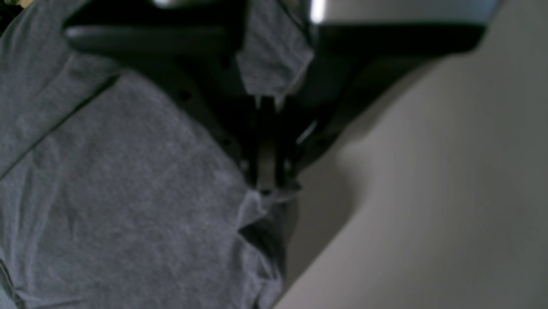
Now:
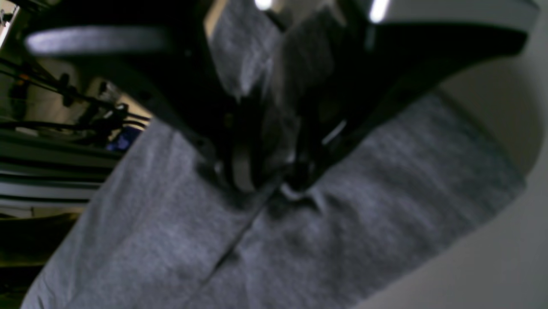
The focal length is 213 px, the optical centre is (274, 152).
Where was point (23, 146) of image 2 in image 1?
out of view
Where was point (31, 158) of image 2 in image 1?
out of view
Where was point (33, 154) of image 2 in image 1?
out of view
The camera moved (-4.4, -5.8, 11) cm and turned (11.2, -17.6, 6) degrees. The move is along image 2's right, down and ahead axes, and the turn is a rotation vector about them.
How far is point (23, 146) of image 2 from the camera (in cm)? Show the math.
Match in image 1: out of view, so can't triangulate
Estimated depth ≈ 23.7 cm
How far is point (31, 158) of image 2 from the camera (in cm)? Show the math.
Match in image 1: out of view, so can't triangulate
Estimated depth ≈ 24.0 cm
